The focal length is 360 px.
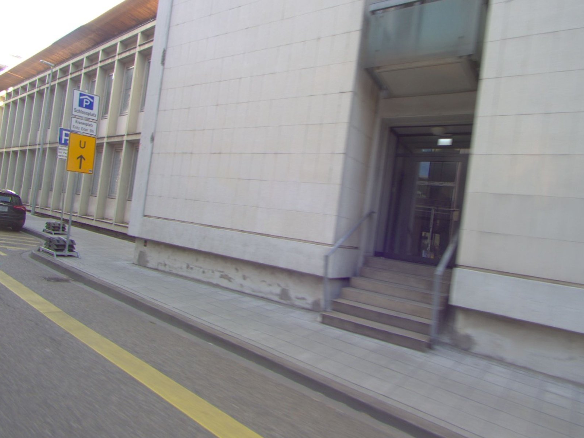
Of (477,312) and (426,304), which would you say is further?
(426,304)

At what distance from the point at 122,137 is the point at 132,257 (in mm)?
7689

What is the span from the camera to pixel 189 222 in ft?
26.6

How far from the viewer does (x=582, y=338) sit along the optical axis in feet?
13.2

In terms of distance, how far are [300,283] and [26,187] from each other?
84.5ft

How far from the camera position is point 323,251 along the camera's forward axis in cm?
602

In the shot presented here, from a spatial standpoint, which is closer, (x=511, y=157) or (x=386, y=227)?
(x=511, y=157)

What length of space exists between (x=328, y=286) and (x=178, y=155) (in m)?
4.75

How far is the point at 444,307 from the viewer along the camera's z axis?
5.42m

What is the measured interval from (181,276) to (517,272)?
660cm

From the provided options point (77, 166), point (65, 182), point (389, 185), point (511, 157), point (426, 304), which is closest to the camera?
point (511, 157)

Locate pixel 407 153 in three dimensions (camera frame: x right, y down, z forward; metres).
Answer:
(2.47, -1.33, 7.57)

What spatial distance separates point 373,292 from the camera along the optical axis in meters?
5.92

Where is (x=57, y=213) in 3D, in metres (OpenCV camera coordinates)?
(-12.59, -0.27, 20.29)

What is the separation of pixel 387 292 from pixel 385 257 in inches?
70.8

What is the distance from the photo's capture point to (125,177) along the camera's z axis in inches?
632

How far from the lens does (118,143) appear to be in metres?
16.6

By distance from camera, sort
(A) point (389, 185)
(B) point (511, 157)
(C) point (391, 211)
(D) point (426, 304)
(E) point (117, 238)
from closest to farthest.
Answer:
(B) point (511, 157) < (D) point (426, 304) < (A) point (389, 185) < (C) point (391, 211) < (E) point (117, 238)

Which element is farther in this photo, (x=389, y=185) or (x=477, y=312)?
(x=389, y=185)

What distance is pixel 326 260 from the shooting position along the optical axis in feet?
18.1

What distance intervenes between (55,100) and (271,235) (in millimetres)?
21940

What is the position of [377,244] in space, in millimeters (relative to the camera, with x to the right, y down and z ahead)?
(1788, 501, 7414)

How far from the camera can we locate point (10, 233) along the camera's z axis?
14.0m
